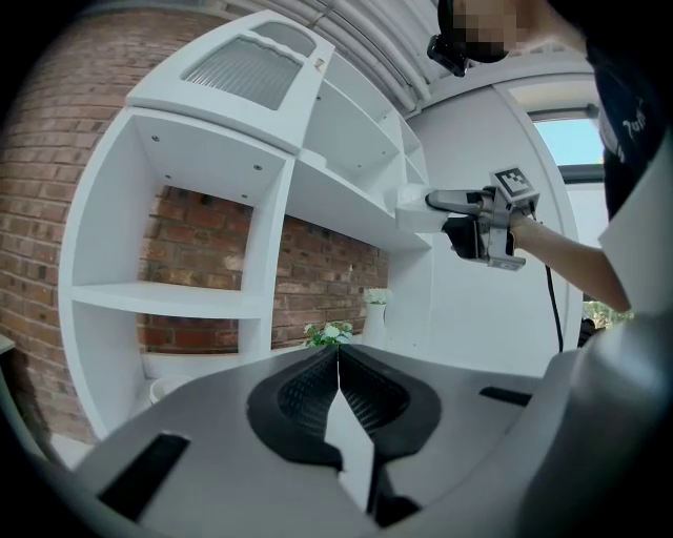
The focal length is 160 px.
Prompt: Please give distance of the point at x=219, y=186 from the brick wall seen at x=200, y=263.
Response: approx. 0.224 meters

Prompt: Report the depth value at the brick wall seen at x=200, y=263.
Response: approx. 0.364 meters

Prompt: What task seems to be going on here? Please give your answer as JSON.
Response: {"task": "moving a white object at a shelf with a hand-held gripper", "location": "white shelving unit"}

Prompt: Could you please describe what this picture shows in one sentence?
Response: A wide-angle view from a gripper shows a white shelving unit against a brick wall, with a person on the right using another hand-held gripper to hold a white object near the shelves.

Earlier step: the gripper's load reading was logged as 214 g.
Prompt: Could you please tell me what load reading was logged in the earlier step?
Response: The logged load reading was 214 g.

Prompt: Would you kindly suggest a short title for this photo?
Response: Hand-Held Gripper at a White Shelf

